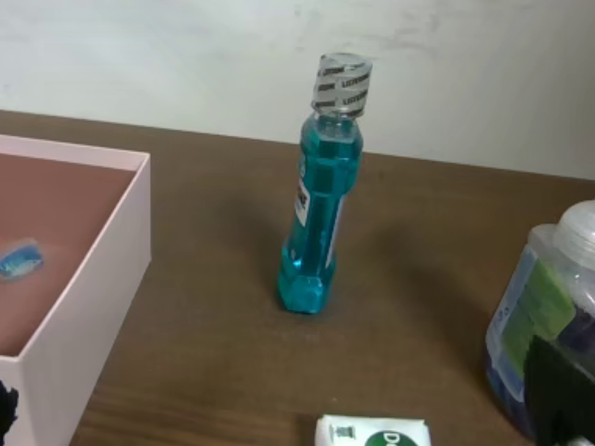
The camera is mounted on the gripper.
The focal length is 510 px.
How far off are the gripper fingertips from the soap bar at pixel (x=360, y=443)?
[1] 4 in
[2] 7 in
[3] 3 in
2
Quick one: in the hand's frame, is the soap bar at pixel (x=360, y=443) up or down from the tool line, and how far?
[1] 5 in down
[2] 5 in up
1
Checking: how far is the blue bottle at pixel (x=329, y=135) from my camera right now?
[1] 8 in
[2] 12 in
2
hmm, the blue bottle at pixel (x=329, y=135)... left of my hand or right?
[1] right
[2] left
1
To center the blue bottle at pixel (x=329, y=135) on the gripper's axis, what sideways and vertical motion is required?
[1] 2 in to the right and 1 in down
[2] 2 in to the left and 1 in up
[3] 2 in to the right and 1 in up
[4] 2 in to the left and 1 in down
1
